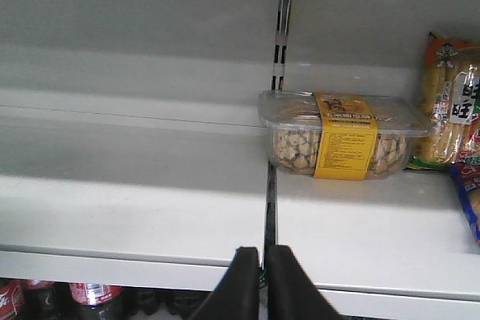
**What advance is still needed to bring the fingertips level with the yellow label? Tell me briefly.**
41.3 cm ahead.

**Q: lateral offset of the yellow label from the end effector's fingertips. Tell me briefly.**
Estimate: 12.1 cm to the right.

